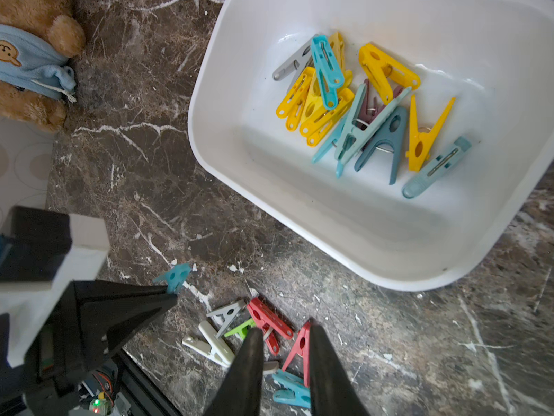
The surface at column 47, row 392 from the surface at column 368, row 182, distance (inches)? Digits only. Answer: 11
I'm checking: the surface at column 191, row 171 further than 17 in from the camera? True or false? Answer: False
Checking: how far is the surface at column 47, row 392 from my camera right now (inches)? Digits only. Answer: 6
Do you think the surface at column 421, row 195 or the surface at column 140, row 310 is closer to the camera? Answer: surface at column 421, row 195
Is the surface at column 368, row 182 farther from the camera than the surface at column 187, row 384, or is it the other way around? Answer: surface at column 187, row 384
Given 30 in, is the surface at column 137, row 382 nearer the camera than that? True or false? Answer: True
